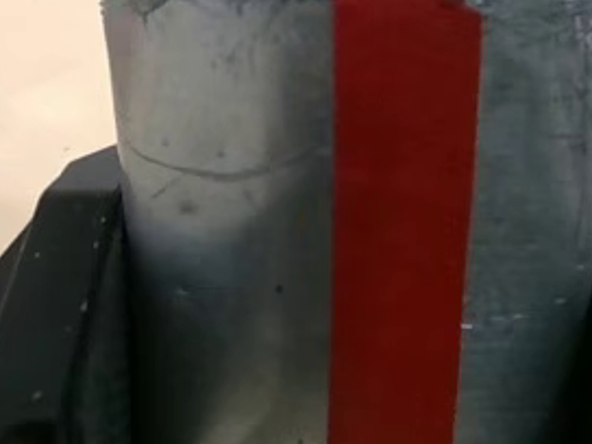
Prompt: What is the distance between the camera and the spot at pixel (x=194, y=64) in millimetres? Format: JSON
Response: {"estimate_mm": 62}

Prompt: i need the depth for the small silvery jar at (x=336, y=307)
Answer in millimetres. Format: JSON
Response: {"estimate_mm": 65}

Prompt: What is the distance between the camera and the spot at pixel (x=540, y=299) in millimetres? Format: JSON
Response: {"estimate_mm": 67}

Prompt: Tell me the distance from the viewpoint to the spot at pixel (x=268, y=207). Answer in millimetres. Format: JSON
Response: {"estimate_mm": 64}

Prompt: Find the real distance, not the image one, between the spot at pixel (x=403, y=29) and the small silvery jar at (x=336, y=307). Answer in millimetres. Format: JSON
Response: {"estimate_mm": 21}

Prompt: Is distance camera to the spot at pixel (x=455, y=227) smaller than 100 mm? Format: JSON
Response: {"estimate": true}

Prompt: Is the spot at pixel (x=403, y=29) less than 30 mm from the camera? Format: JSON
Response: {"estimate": false}

